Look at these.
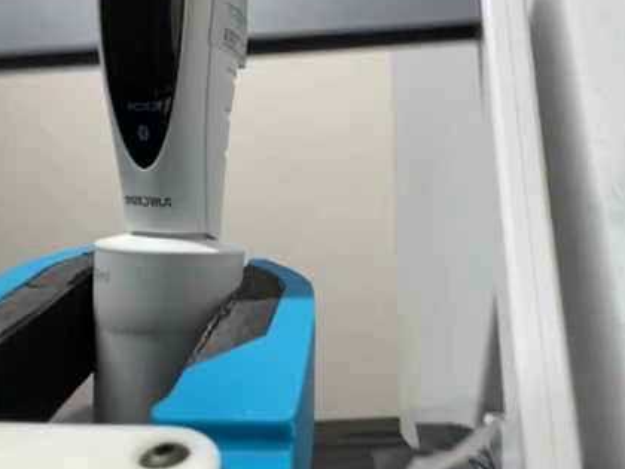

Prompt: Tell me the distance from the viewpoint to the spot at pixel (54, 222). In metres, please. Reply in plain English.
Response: Its depth is about 1.04 m.

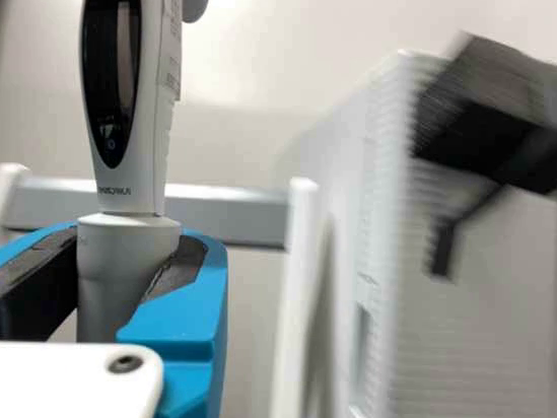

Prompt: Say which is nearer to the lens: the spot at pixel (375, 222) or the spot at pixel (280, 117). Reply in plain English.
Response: Closer: the spot at pixel (375, 222)

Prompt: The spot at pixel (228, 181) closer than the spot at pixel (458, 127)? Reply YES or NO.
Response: NO.

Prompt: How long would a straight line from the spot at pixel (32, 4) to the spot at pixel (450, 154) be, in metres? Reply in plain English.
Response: Estimated: 1.30 m.

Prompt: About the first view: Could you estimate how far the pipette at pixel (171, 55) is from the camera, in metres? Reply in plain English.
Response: The depth is 0.12 m.

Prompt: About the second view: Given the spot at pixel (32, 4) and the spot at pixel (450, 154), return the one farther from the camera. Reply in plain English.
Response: The spot at pixel (32, 4) lies farther out.

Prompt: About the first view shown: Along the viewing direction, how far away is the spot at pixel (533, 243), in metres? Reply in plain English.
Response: The camera is 0.25 m from the spot at pixel (533, 243).

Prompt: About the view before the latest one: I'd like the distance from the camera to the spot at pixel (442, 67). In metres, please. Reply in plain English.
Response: Approximately 0.48 m.

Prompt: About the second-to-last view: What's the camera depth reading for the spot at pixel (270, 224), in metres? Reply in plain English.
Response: It's about 1.01 m away.

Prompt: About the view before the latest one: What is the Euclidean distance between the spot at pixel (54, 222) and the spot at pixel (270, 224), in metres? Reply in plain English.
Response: My estimate is 0.33 m.

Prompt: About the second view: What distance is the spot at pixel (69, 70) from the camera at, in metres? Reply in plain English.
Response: Roughly 1.15 m from the viewpoint.

